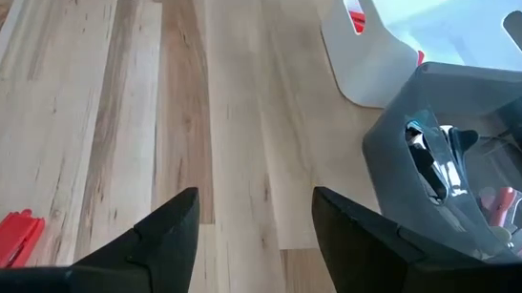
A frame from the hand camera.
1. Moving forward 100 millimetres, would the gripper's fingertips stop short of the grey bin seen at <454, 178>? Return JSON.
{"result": false}
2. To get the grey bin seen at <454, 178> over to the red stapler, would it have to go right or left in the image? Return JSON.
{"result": "left"}
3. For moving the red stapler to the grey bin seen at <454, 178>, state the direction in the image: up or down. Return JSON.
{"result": "up"}
